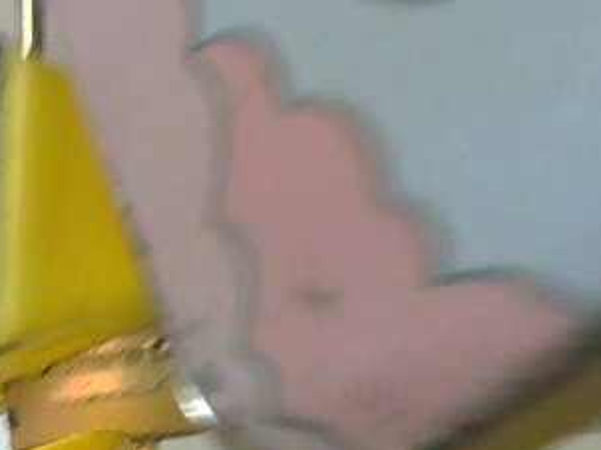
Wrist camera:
Query: Can you tell how far pixel <62, 435> is from the camera? Measure in cm. Number only.
Result: 10.8
Query: What's the depth to pixel <62, 369>? Measure in cm. Number only.
Result: 10.9
Query: How far from the camera would you say pixel <76, 349> is? Measure in cm. Number only.
Result: 10.1
Query: Tell me the distance from the camera to pixel <16, 449>. Measure in cm. Number only.
Result: 10.9
Query: Roughly how far is pixel <62, 435> from pixel <16, 449> in the actual scene? Measure in cm. Number only.
Result: 0.7
Query: Could you work out the distance between pixel <62, 369> and pixel <76, 349>? Measure in cm. Number only.
Result: 1.0
